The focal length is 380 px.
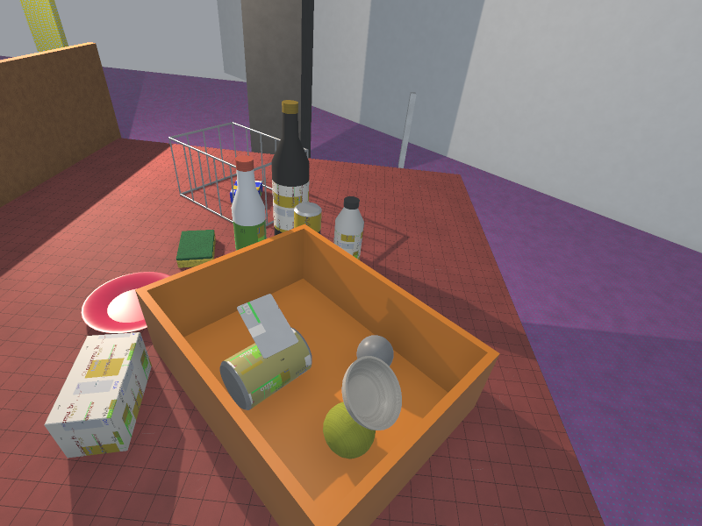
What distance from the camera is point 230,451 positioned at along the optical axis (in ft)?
1.53

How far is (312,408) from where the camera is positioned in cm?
53.8

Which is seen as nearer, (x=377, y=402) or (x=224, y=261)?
(x=377, y=402)

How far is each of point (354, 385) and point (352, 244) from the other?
0.34 metres

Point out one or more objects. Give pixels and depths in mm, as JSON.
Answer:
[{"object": "can", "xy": [262, 373], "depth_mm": 501}, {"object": "bowl", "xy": [372, 394], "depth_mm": 485}, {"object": "sponge", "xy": [196, 248], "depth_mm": 780}, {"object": "bottle", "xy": [349, 227], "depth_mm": 734}]

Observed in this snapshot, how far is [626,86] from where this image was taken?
2.19 m

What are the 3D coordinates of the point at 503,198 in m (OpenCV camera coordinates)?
(1.037, -0.439, 2.603)

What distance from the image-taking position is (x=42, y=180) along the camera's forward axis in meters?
0.99

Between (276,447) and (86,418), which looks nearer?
(86,418)

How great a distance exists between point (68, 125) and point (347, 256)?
3.143 ft

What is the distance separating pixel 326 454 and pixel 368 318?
232 millimetres

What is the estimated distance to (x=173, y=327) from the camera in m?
0.48

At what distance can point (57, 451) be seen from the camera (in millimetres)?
465

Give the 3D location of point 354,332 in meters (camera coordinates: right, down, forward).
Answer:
(0.005, 0.120, 0.660)

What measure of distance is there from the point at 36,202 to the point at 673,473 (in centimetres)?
189.7

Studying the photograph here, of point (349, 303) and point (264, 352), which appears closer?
point (264, 352)

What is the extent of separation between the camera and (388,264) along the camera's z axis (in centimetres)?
83.5

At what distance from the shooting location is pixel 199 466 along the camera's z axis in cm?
46.5
